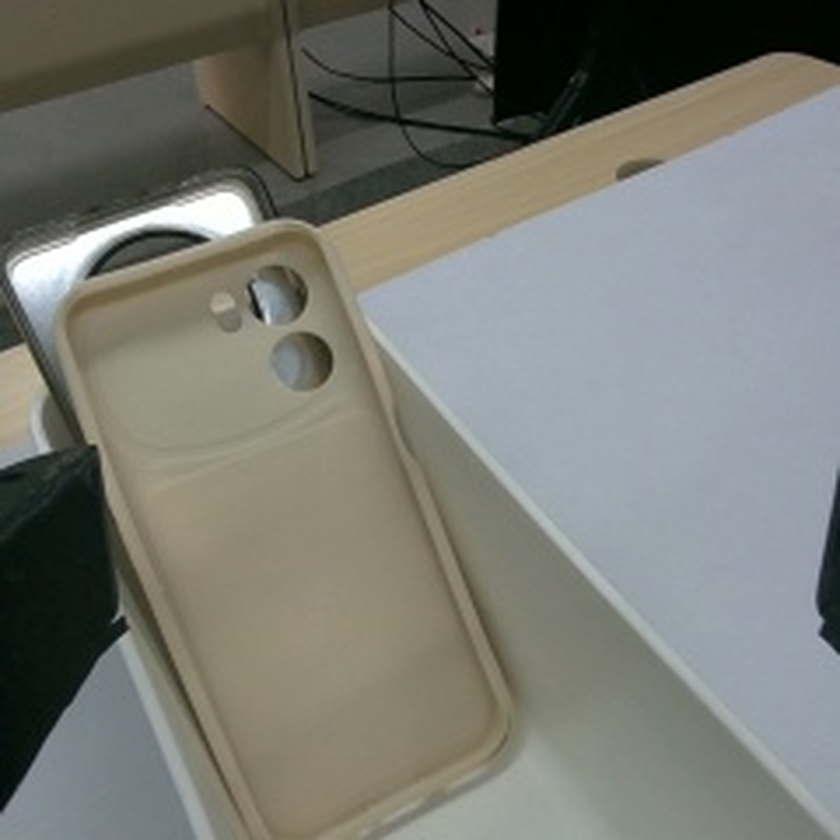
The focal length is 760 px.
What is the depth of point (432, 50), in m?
2.110
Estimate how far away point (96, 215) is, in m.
0.215
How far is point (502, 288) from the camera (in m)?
0.394
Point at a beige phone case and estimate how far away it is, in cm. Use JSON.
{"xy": [295, 565], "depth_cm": 21.7}
